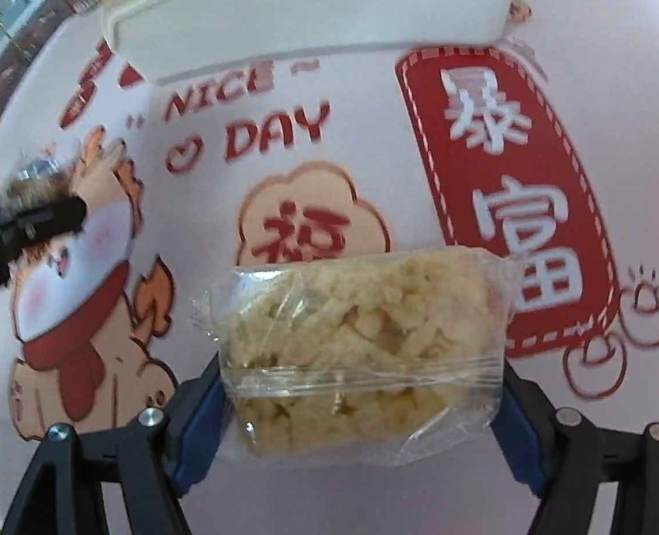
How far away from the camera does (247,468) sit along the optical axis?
6.08 inches

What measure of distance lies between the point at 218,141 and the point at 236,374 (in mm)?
178

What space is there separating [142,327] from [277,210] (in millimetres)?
109

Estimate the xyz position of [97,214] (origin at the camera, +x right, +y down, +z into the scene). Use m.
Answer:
(-0.180, -0.038, 0.228)

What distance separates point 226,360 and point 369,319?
43 mm

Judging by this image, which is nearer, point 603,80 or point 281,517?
point 281,517

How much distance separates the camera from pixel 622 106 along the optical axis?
0.558ft

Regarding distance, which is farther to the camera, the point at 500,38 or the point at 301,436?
the point at 500,38

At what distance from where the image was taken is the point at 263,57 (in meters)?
0.244

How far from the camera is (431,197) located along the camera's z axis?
17.8cm

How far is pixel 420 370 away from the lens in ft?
0.294

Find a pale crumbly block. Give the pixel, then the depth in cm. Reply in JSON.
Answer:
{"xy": [358, 321], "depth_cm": 9.4}

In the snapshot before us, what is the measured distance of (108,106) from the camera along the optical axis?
27.5 cm

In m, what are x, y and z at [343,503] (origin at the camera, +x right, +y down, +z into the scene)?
(0.004, 0.113, 0.141)

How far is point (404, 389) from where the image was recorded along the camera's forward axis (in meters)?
0.090

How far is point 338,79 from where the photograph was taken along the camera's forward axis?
0.718 feet

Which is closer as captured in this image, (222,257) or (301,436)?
(301,436)

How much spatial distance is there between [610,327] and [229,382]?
0.177 m
